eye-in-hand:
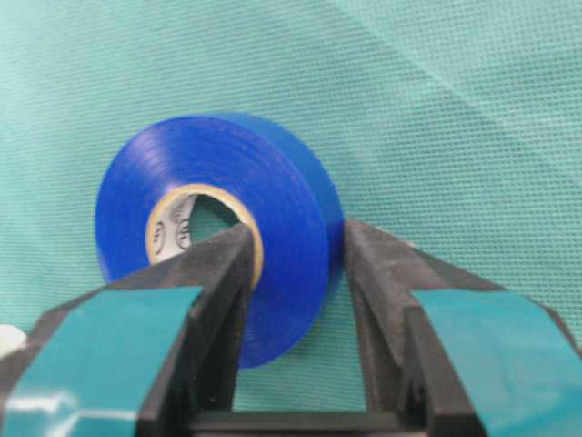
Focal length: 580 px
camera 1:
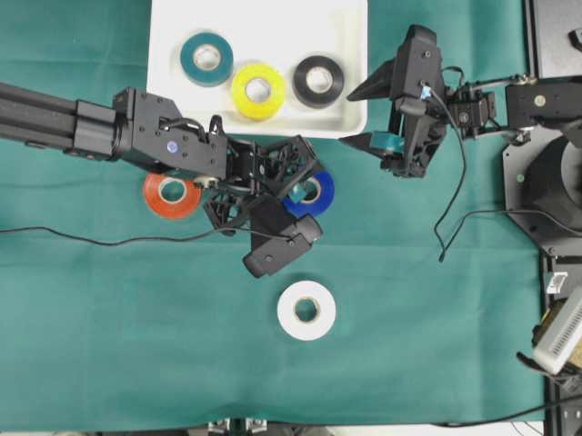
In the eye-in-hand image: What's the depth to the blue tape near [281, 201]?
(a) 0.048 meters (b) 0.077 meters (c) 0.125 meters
(c) 0.125 meters
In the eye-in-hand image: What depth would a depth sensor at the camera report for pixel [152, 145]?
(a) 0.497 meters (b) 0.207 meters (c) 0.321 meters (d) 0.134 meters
(d) 0.134 meters
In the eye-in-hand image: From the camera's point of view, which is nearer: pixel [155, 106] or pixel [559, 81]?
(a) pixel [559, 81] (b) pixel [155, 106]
(a) pixel [559, 81]
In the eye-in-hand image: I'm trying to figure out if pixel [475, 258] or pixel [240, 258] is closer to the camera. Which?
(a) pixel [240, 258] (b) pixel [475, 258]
(a) pixel [240, 258]
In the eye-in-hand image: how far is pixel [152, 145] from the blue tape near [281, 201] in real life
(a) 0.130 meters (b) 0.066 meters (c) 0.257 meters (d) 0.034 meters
(d) 0.034 meters
